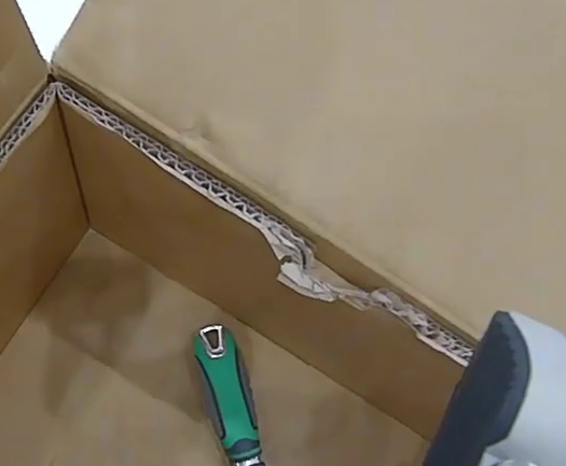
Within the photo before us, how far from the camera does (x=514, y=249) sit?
0.723ft

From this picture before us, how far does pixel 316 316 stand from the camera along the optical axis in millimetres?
273

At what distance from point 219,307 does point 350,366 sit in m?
0.10

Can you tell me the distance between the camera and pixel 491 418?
0.09 metres

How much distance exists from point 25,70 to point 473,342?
0.20 m

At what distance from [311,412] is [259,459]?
5.2 centimetres

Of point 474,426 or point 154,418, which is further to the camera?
point 154,418

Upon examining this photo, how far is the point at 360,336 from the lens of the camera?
259 millimetres

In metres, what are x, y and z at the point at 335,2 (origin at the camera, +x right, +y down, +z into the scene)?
(0.019, -0.087, 0.211)

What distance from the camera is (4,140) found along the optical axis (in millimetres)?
195

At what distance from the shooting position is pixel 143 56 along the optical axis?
0.666ft

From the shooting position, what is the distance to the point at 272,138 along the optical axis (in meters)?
0.21

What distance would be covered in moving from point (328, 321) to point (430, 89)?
4.73 inches

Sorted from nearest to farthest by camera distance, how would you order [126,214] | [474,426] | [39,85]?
[474,426], [39,85], [126,214]

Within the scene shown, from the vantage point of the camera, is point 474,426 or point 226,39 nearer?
point 474,426

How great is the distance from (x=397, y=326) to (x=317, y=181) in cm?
7.3

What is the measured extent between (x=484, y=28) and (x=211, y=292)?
0.21 metres

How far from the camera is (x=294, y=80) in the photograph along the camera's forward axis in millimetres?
210

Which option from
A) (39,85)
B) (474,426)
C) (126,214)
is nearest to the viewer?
(474,426)

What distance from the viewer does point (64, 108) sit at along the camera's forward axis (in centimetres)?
21.3

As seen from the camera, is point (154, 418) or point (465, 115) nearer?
point (465, 115)

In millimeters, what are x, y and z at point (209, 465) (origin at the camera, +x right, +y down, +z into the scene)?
(-49, 151, 316)

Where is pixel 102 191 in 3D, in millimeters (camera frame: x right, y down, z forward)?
(-97, -19, 271)
